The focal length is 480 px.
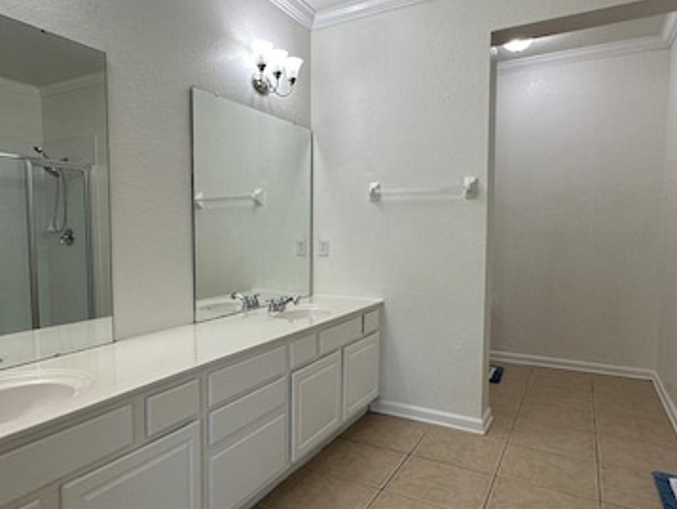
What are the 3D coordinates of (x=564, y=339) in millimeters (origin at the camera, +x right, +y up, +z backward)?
(1860, -722, -4377)

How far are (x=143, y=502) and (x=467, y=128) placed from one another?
8.04ft

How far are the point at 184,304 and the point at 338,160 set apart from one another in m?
1.49

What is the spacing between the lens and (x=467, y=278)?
289 centimetres

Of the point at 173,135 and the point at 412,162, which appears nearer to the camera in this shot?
the point at 173,135

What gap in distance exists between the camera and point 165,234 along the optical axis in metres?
2.08

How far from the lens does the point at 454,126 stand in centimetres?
288

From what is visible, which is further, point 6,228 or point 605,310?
point 605,310

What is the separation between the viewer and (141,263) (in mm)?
1959

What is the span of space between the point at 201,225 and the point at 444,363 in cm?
166

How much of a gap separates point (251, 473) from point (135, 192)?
4.05ft

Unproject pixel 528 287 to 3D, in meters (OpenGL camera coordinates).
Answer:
(1.61, -0.30, -4.49)

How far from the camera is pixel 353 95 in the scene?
3.14 m

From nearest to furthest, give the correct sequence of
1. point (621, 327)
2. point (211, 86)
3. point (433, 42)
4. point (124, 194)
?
1. point (124, 194)
2. point (211, 86)
3. point (433, 42)
4. point (621, 327)

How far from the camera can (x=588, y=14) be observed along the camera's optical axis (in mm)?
2657

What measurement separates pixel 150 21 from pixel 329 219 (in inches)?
64.5

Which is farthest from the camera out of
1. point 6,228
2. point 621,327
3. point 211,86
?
point 621,327

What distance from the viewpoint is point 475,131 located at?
2834mm

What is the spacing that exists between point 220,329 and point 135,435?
86 cm

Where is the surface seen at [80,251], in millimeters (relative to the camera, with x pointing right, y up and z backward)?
(-989, 10, -1704)

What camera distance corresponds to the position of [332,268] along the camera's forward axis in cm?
324

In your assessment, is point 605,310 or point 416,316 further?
point 605,310

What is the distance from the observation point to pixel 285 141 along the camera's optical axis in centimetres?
298
